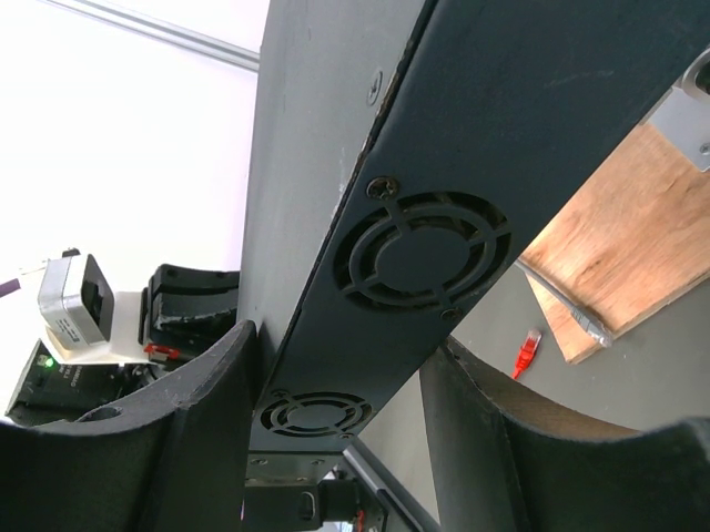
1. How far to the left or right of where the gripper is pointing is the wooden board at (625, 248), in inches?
Right 8.9 inches.
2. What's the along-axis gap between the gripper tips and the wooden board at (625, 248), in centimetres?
15.9 centimetres.
